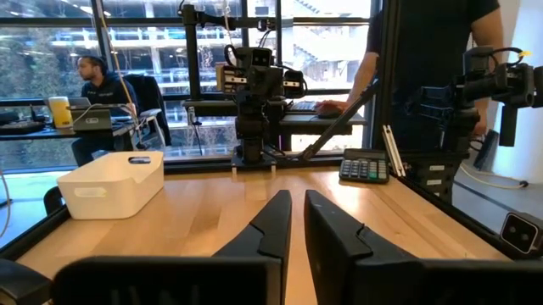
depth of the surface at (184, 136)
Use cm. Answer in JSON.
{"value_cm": 342.7}
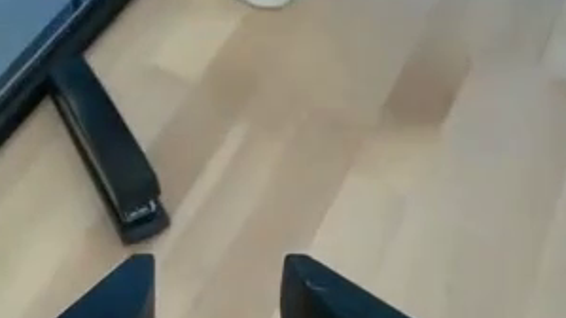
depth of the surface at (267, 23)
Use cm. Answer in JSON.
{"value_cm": 55.7}
